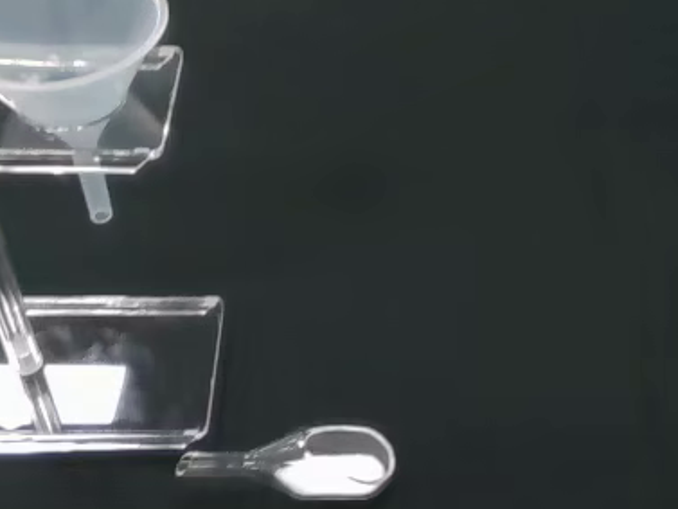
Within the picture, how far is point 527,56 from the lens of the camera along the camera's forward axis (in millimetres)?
800

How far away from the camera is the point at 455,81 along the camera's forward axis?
0.780 meters

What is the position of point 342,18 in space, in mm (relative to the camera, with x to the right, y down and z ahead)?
(3, -181, 837)

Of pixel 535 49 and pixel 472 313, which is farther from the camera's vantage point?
pixel 535 49

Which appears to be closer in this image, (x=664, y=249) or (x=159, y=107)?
(x=159, y=107)

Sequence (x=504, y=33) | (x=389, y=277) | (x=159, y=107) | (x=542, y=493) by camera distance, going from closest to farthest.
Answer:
(x=159, y=107) < (x=542, y=493) < (x=389, y=277) < (x=504, y=33)

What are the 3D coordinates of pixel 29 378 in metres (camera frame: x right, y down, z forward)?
(-0.163, 0.065, 0.597)

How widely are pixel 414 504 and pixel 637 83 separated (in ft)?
1.258

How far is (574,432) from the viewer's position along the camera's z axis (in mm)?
568

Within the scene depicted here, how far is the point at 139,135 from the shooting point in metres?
0.453

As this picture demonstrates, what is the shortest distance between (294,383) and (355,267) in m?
0.092

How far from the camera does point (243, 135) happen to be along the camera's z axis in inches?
29.14

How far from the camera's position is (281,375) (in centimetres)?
59.8

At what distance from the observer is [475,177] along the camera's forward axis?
70.7 cm

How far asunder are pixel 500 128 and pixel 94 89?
1.226ft

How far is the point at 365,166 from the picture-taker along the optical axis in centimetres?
71.7

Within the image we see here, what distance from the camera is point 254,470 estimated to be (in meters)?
0.550

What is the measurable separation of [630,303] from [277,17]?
0.367 meters

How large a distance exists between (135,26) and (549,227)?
0.315 m

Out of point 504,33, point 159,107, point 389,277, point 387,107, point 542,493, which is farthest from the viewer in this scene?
point 504,33

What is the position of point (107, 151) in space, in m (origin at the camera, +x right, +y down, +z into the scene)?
(-0.093, -0.042, 0.449)

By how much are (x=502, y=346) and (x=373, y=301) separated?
7.9 cm

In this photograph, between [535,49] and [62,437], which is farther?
[535,49]
